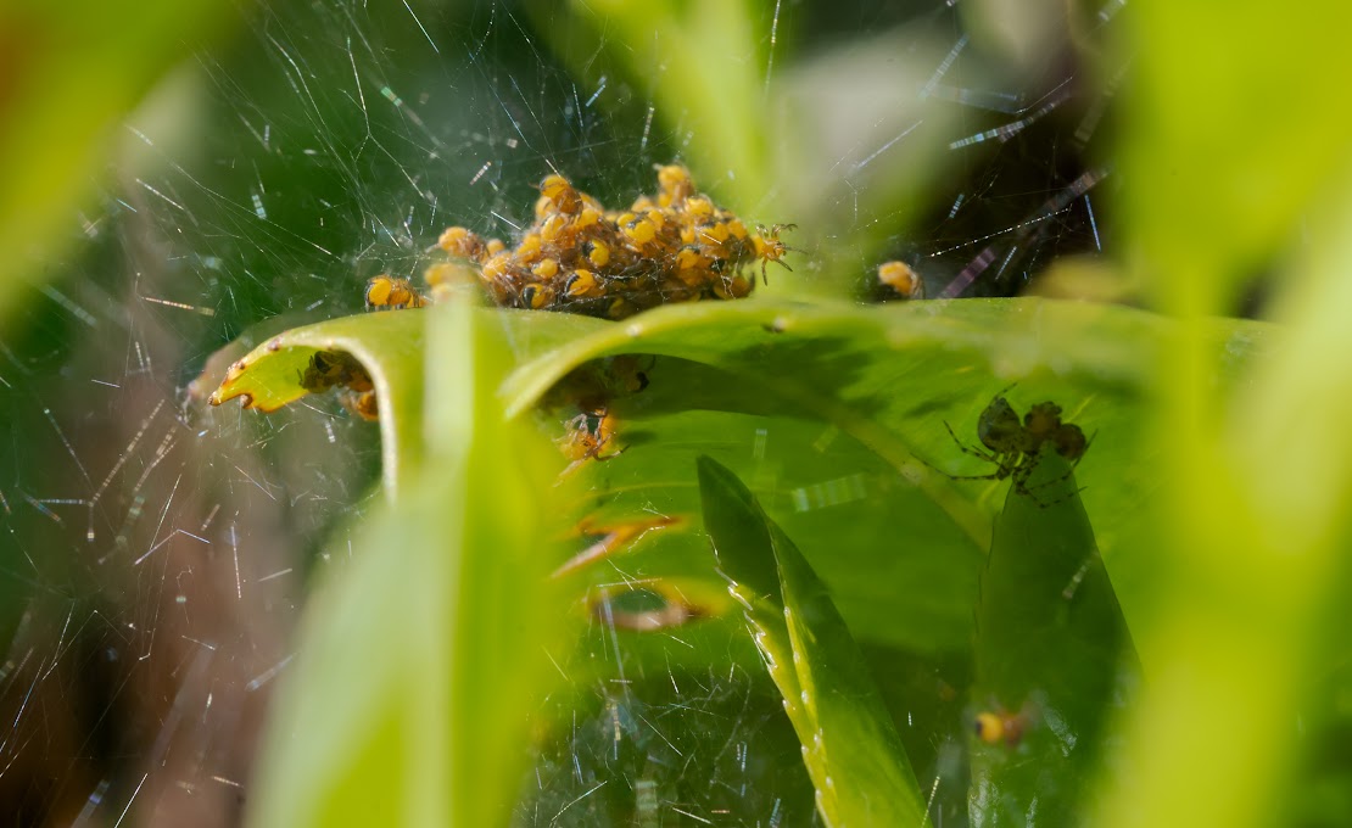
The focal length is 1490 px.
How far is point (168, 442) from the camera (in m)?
0.080
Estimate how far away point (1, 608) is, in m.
0.081
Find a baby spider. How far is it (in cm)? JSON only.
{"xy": [1021, 443], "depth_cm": 4.6}
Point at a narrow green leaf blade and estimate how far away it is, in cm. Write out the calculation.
Position in the image: (811, 666)
Edges: (705, 458), (893, 823)
Size in the image = sqrt((893 - 705)^2 + (823 - 458)^2) = 411 px
Actual size: about 1.2 cm
Distance = focal length * actual size / size in the image = 1490 * 1.2 / 411 = 4.4 cm
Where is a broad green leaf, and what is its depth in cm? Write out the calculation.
Position in the image: (853, 430)
Edges: (245, 373), (1154, 454)
Size in the image = sqrt((1154 - 245)^2 + (454 - 373)^2) = 913 px
Actual size: about 2.9 cm
Distance = focal length * actual size / size in the image = 1490 * 2.9 / 913 = 4.7 cm
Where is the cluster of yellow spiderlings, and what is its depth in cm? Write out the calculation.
Position in the image: (605, 255)
Edges: (370, 283), (788, 225)
Size in the image = sqrt((788 - 370)^2 + (283 - 225)^2) = 422 px
Actual size: about 1.7 cm
Distance = focal length * actual size / size in the image = 1490 * 1.7 / 422 = 6.0 cm
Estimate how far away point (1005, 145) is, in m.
0.073
